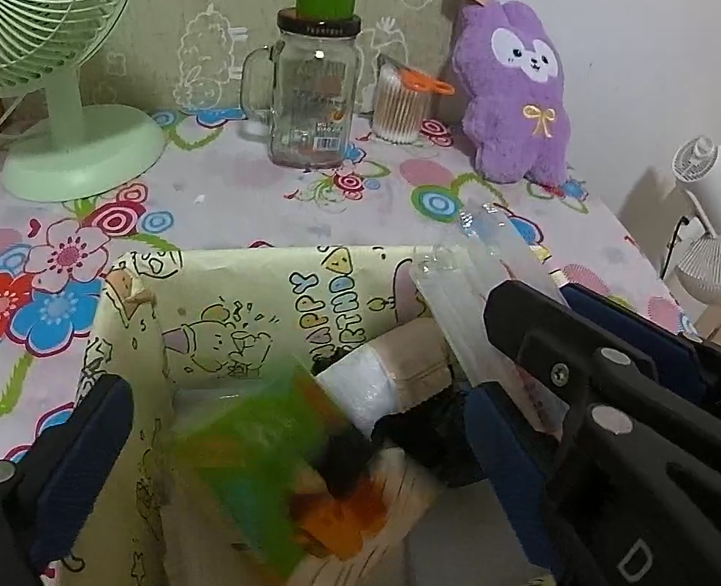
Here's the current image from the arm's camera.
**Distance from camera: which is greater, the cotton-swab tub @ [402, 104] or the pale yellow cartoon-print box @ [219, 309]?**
the cotton-swab tub

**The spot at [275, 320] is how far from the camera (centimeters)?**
~18.5 centimeters

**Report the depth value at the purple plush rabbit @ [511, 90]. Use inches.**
~16.1 inches

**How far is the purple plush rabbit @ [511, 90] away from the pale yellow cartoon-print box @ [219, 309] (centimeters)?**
~38.1 centimeters

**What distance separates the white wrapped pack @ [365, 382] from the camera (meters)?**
~0.178 meters

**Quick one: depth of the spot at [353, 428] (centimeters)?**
~17.1 centimeters

